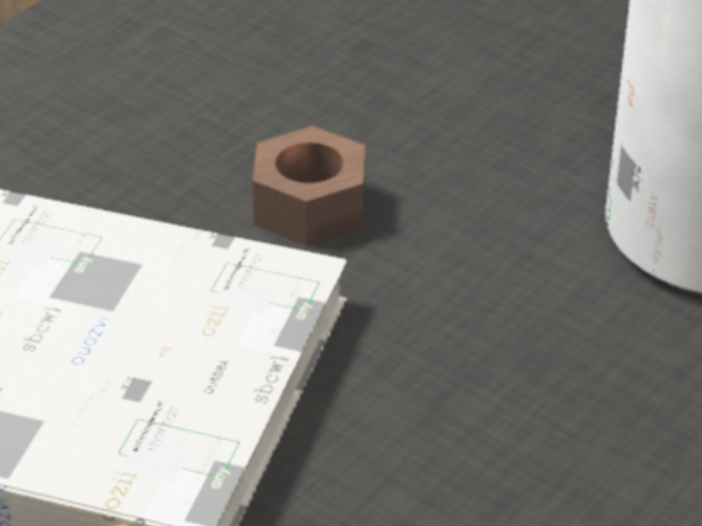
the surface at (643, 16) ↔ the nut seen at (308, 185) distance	0.133 m
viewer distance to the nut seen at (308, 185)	0.640 m
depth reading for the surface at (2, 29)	0.753 m
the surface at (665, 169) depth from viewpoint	0.598 m
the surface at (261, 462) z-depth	0.564 m
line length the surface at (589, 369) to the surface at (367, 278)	0.085 m
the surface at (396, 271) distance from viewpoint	0.636 m
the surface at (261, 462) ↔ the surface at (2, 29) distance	0.270 m
